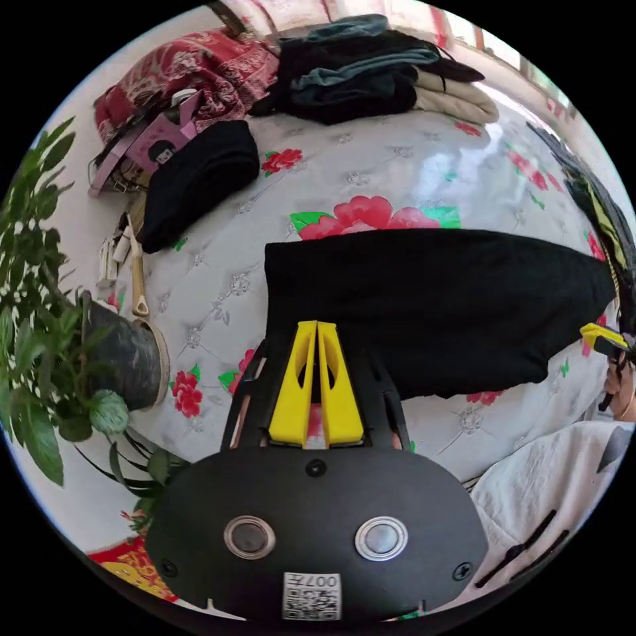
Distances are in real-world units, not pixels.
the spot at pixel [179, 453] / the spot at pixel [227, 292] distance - 32.3 centimetres.
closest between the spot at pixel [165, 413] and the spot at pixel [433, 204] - The spot at pixel [433, 204].
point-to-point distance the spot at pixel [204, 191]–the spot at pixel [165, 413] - 40.9 centimetres.
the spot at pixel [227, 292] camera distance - 25.6 centimetres.
